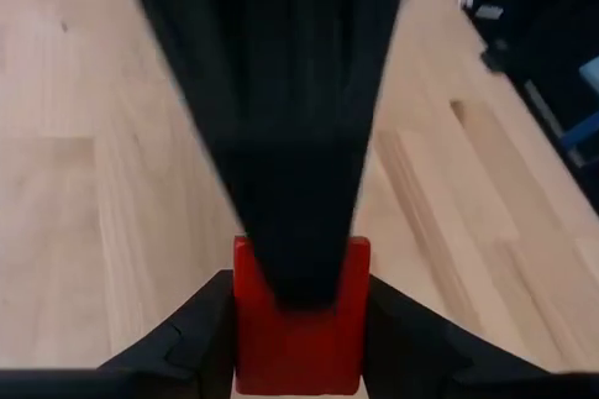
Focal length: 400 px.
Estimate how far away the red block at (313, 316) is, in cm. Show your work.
True size: about 2.7 cm
Edges: (237, 316), (363, 316)
Apparent size = 363 - 237 = 126 px
Depth = focal length * true size / apparent size = 400 * 2.7 / 126 = 8.6 cm
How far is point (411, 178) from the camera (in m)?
0.28
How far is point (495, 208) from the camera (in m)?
0.28
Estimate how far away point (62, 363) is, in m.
0.17
